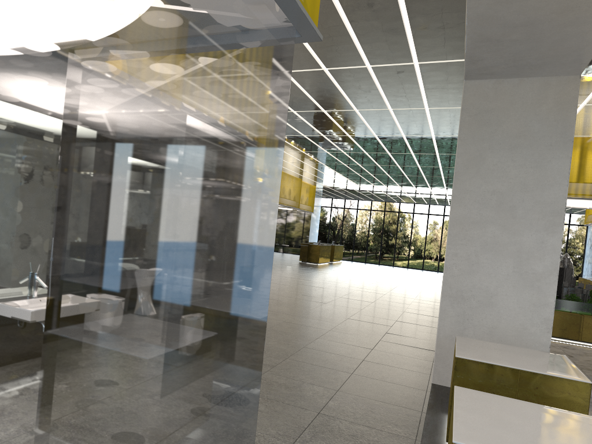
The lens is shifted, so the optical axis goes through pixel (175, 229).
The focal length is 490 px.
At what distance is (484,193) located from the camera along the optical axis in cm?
844

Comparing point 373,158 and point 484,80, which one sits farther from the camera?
point 373,158

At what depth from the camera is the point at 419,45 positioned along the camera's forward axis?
28.4 ft

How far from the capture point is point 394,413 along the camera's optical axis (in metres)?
7.03

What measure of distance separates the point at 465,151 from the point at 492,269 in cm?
207

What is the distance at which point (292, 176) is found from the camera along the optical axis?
102 feet

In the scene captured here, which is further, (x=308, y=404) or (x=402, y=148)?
(x=402, y=148)

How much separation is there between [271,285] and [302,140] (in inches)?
246

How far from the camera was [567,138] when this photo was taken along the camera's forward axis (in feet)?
25.9

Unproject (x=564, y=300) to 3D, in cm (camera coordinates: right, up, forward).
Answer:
(1153, -210, 1466)

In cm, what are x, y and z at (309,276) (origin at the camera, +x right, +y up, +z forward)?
(730, -258, 2702)

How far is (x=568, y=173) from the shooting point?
788 centimetres

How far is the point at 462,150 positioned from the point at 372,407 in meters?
4.73

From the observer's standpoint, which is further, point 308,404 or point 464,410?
point 308,404

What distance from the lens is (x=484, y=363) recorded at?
578cm

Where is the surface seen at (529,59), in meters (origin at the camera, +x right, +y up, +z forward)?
(5.32, 2.55, 7.42)

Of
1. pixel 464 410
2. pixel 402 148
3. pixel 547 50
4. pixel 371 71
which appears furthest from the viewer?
pixel 402 148

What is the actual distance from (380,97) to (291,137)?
20.9ft

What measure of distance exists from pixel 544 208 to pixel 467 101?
218cm

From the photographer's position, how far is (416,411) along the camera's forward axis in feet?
23.6

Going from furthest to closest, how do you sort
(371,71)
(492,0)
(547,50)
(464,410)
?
(371,71) → (547,50) → (492,0) → (464,410)

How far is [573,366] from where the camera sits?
19.5 ft

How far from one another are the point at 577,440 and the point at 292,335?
802 centimetres
